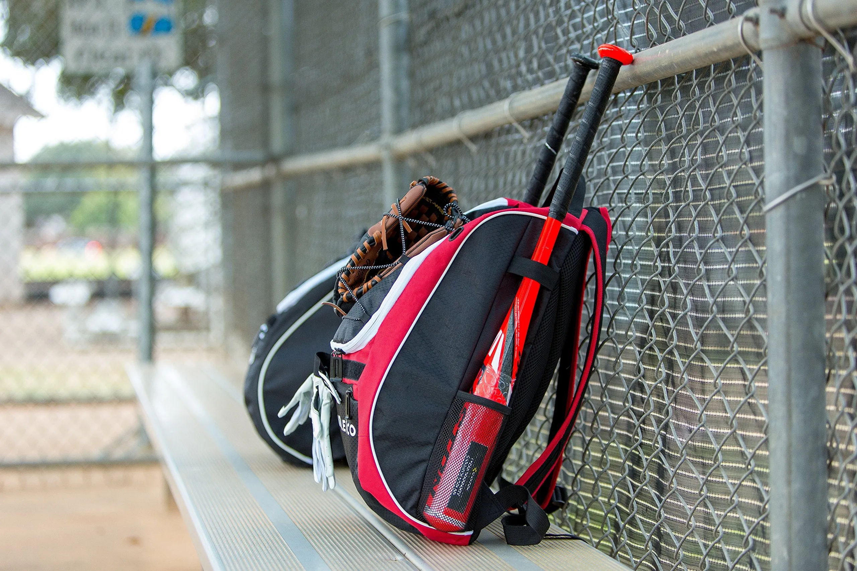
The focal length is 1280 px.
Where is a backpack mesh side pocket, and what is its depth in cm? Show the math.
Pixel: (461, 461)
Opposite edges: (437, 527), (482, 397)
Apparent span = √((482 − 437)² + (527 − 397)²) = 138 px
Physical span ≈ 19.0 cm
Distance from the camera = focal length × physical span / apparent span = 1280 × 19.0 / 138 = 176.2 cm
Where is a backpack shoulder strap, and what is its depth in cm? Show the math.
Pixel: (567, 371)
Opposite edges: (542, 504), (603, 214)
Apparent span = √((603 − 542)² + (504 − 214)²) = 296 px
Physical span ≈ 43.1 cm
Distance from the camera = focal length × physical span / apparent span = 1280 × 43.1 / 296 = 186.4 cm
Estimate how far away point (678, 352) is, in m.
1.822
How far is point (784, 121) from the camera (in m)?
1.523
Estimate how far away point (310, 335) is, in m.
2.346
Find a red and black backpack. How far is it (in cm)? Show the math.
Pixel: (447, 352)
Opposite edges: (396, 524), (581, 180)
Apparent span = √((581 − 396)² + (524 − 180)²) = 391 px
Physical span ≈ 54.8 cm
Distance from the camera = focal length × physical span / apparent span = 1280 × 54.8 / 391 = 179.4 cm
